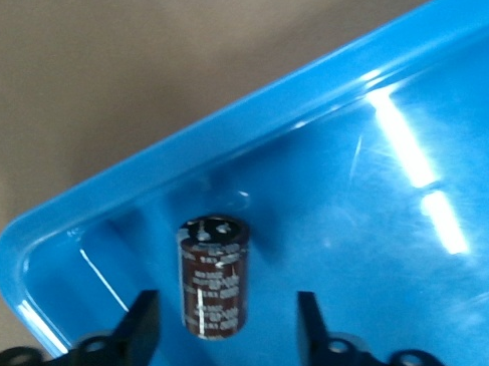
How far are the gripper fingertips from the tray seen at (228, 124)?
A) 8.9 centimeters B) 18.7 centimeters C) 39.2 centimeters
A
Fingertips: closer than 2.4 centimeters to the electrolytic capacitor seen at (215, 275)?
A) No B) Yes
A
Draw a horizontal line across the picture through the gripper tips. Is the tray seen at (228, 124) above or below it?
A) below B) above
B
